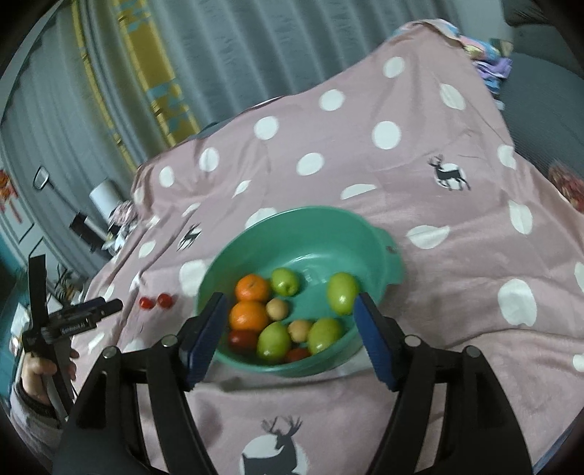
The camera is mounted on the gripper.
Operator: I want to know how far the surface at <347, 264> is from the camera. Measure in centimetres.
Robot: 27.4 centimetres
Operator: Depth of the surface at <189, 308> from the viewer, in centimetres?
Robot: 33.0 centimetres
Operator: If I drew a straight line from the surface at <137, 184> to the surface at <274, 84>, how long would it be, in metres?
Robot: 0.716 metres
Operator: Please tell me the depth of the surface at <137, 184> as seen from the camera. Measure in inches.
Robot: 26.5 inches
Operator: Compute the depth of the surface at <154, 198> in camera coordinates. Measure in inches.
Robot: 27.5 inches
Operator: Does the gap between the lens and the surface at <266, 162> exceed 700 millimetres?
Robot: no
